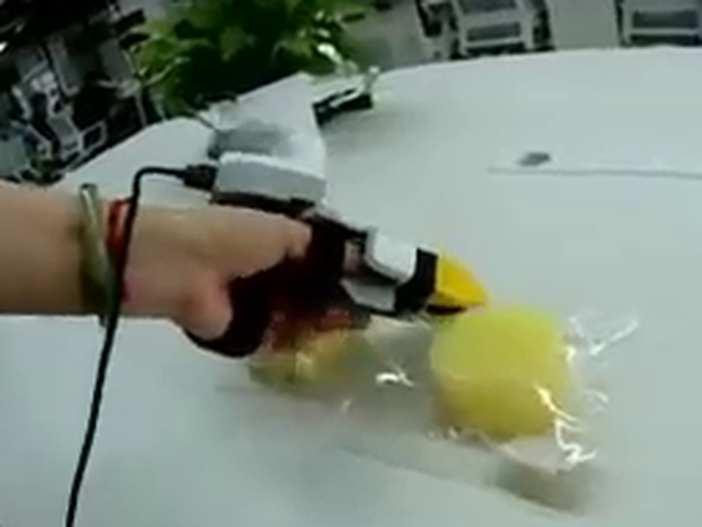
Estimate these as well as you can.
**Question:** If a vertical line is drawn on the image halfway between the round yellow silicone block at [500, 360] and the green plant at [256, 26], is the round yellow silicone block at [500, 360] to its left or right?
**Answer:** right

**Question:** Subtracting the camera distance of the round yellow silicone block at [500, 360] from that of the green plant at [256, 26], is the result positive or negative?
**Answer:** positive

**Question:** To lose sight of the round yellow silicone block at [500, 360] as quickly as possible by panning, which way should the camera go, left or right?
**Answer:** left

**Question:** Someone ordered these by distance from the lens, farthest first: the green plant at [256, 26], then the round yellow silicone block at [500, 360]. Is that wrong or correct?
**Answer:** correct

